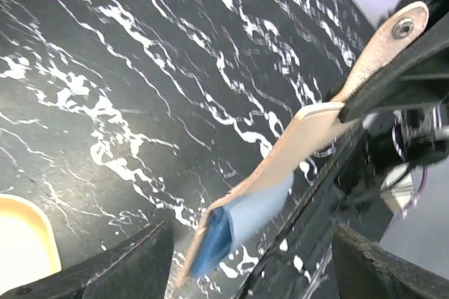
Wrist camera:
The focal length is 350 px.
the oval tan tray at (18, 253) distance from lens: 29.1 centimetres
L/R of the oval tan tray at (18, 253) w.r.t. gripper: left
